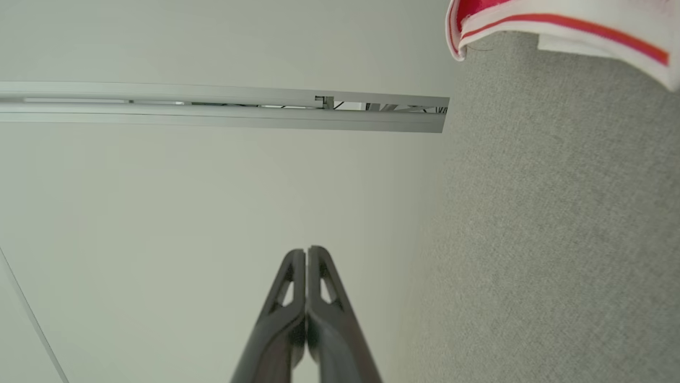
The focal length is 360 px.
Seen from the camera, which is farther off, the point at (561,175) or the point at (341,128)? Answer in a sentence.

It's the point at (341,128).

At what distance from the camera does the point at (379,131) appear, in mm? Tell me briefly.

677 mm from the camera.

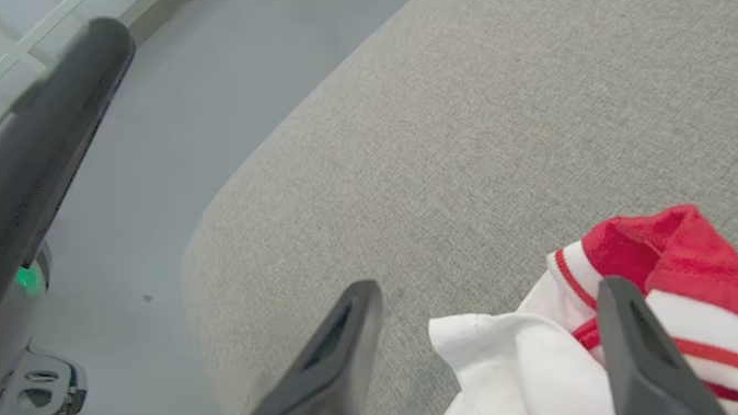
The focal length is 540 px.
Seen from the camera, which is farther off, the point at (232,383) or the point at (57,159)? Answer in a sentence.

It's the point at (232,383).

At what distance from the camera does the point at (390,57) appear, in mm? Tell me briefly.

442 mm from the camera.

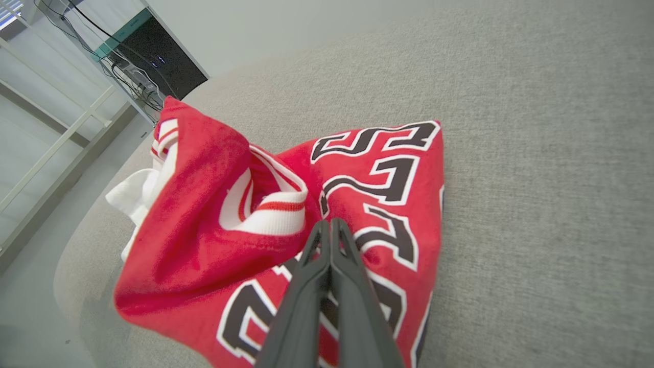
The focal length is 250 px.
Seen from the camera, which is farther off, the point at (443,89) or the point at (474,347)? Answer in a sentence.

It's the point at (443,89).

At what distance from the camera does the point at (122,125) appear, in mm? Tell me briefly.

1640 mm from the camera.

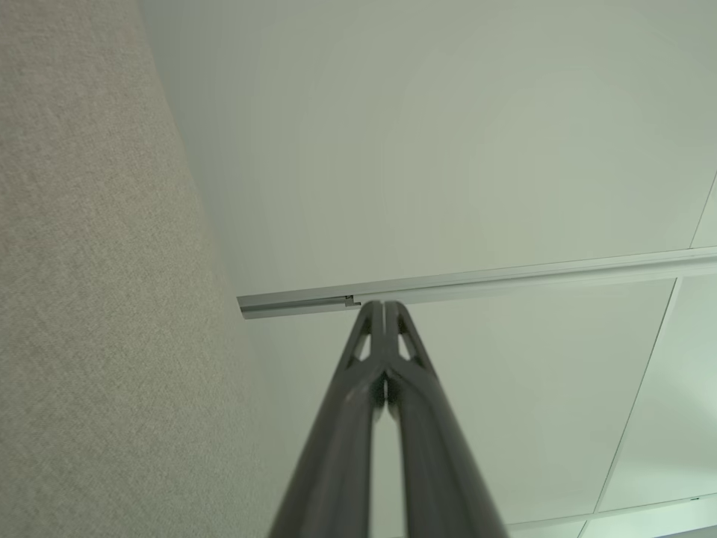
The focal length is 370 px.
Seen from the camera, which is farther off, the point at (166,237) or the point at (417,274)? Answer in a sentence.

It's the point at (417,274).

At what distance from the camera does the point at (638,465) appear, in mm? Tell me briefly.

989 mm from the camera.

